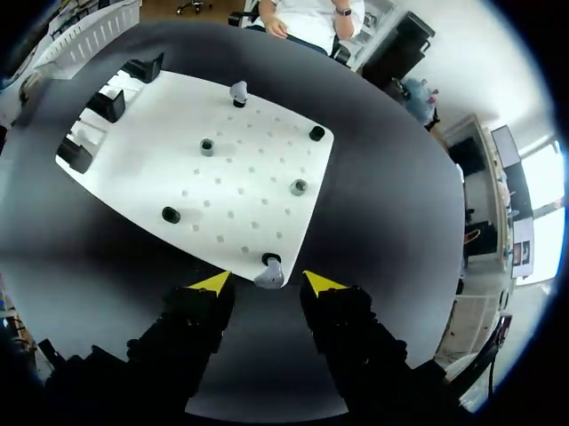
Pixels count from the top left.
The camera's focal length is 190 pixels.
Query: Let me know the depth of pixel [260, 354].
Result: approximately 12.4 centimeters
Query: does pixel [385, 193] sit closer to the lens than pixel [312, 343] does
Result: no
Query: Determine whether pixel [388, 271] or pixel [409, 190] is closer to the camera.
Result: pixel [388, 271]
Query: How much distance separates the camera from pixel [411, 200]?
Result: approximately 20.0 centimeters
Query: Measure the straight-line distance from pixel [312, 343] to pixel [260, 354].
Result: approximately 4.8 centimeters
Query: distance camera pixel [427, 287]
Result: approximately 18.2 centimeters
